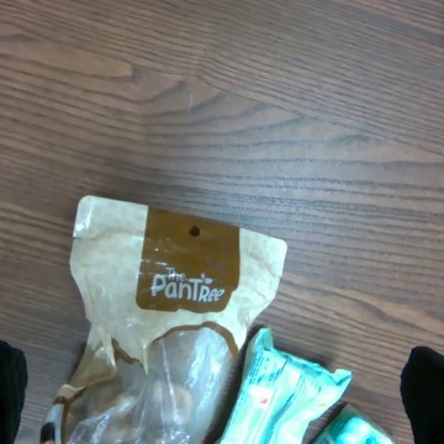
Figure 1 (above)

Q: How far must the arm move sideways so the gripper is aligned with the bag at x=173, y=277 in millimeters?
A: left: 22
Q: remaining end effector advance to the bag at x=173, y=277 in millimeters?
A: 139
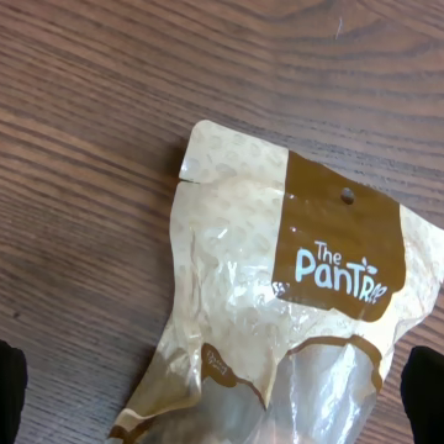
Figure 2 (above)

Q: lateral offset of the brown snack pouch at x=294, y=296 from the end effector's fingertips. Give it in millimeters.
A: right: 33
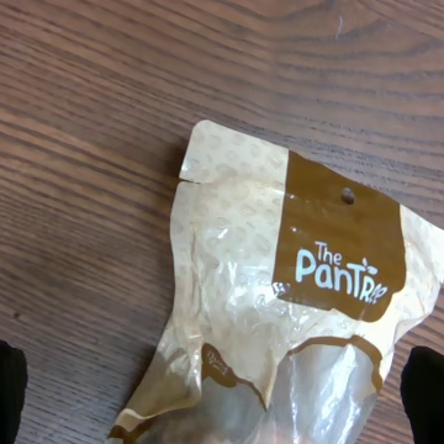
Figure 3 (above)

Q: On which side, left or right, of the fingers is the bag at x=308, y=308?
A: right
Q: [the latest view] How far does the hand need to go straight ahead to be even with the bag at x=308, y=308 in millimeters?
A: 55
